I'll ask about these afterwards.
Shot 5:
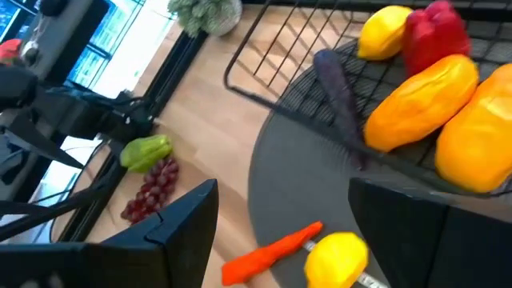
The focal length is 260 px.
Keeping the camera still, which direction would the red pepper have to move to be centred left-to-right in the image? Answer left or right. left
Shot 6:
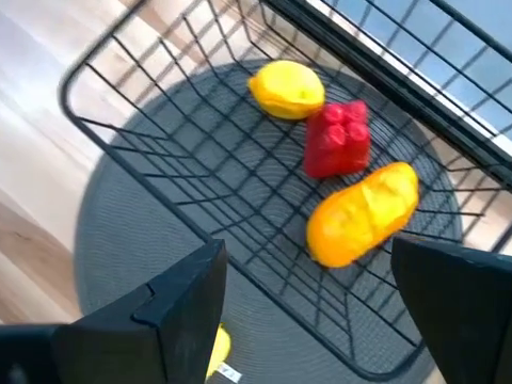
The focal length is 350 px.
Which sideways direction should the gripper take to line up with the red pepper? right
